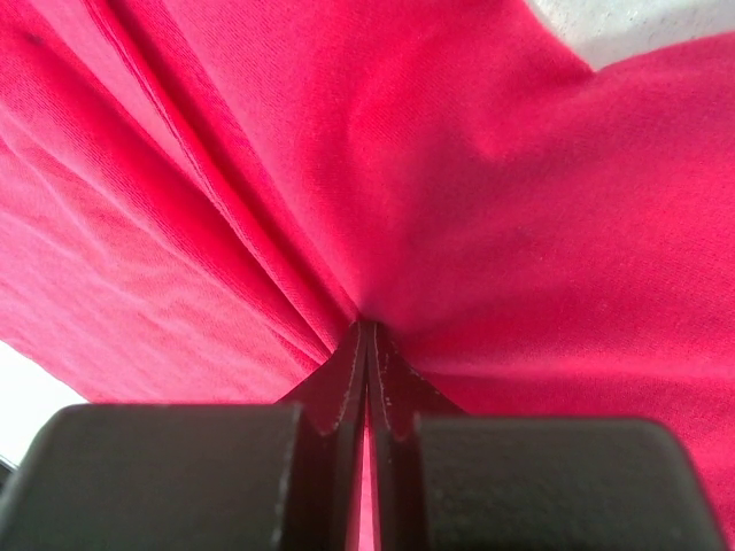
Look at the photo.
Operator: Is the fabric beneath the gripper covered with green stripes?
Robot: No, the fabric is a plain reddish-pink and has no green stripes.
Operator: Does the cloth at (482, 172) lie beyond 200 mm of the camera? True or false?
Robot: false
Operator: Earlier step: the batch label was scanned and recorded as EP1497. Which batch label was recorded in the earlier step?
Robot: The recorded batch label was EP1497.
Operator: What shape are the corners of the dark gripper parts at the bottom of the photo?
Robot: Rounded at the outer upper corners
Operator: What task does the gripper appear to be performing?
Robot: The gripper appears to be grasping a piece of fabric in order to handle it.
